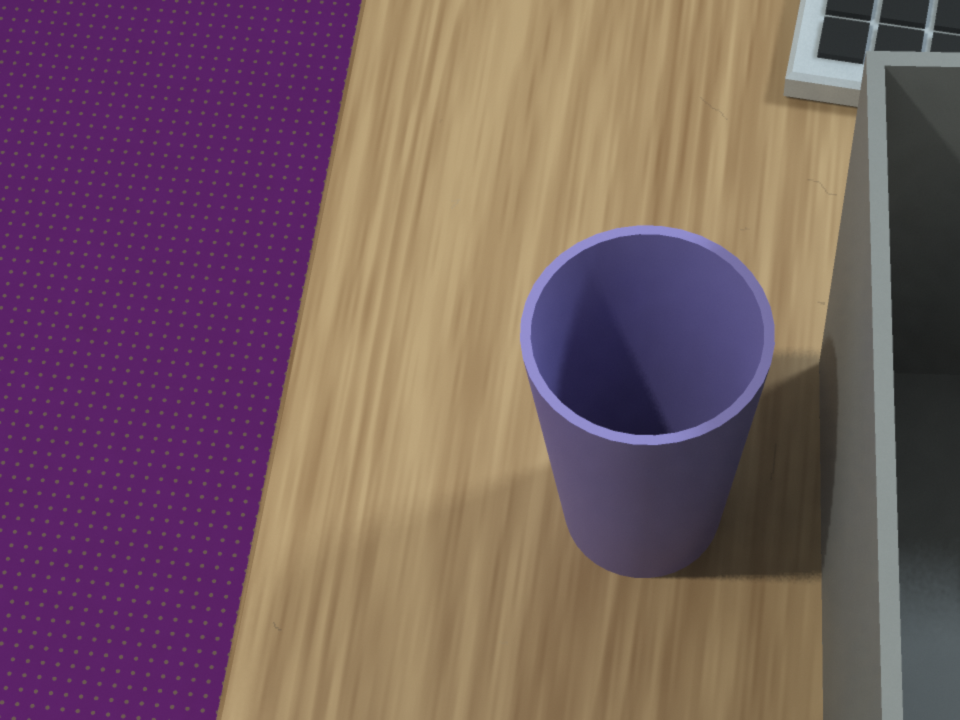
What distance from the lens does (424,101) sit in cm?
86.8

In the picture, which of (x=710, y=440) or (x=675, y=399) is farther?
(x=675, y=399)

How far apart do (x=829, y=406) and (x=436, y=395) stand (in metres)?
0.13

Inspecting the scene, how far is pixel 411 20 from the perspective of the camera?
886 millimetres

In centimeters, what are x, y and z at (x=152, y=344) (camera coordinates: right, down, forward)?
(-22.8, -1.1, 170.4)

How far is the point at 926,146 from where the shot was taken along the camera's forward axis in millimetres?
690

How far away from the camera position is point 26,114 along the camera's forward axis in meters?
1.81

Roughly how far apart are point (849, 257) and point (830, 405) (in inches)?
2.79

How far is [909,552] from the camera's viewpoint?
770mm

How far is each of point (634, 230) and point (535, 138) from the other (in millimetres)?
159

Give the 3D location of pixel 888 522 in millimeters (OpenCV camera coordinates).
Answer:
(99, 39, 591)

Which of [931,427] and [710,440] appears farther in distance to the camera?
[931,427]

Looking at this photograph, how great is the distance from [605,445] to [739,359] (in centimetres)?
6.5

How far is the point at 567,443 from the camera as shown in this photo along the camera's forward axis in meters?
0.69

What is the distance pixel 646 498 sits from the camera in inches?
27.91

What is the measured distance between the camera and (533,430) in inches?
31.52

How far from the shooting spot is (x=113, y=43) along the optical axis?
183.6 centimetres

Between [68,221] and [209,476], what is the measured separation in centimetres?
23.7

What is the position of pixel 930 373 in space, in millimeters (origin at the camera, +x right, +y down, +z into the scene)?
(147, 4, 801)

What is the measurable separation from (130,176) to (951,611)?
111.1 cm
